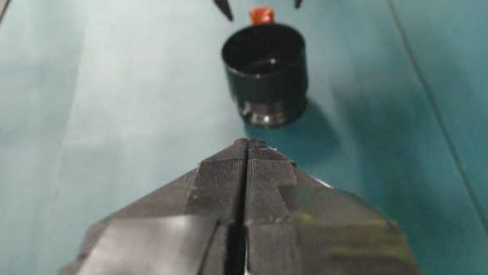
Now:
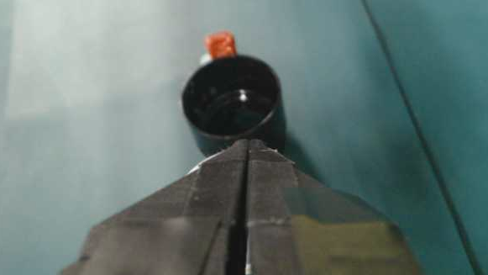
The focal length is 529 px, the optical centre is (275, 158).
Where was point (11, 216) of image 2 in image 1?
[58, 235]
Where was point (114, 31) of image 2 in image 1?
[172, 76]
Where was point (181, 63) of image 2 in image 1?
[233, 106]
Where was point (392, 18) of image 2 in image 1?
[437, 75]
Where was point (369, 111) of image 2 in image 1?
[412, 157]
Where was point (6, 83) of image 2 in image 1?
[67, 116]
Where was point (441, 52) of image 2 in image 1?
[484, 107]
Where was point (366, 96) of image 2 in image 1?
[410, 143]
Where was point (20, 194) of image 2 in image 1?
[69, 215]
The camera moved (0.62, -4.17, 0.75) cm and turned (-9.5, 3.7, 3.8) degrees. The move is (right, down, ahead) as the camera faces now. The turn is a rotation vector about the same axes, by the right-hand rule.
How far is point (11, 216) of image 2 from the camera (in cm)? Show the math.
Same point in image 1: (58, 235)
Lens distortion: small
Without the rotation = (58, 235) rotated by (9.5, -3.7, -3.8) degrees = (23, 163)
Parallax in y = 163 - 216 = -53 px
Pixels from centre = 163 - 158 = 5 px
Depth = (focal length * move down - pixels from centre * move ahead) / parallax = (529 * (-4.17) - 5 * 0.75) / (-53) = (-2205.93 - 3.75) / (-53) = -2209.68 / (-53) = 41.7 cm
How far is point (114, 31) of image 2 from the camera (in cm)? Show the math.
Same point in image 1: (172, 76)
Lens distortion: small
Without the rotation = (172, 76) rotated by (9.5, -3.7, -3.8) degrees = (123, -10)
Parallax in y = -10 - 31 = -41 px
Pixels from centre = -10 - 158 = -168 px
Depth = (focal length * move down - pixels from centre * move ahead) / parallax = (529 * (-4.17) - (-168) * 0.75) / (-41) = (-2205.93 - (-126)) / (-41) = -2079.93 / (-41) = 50.7 cm
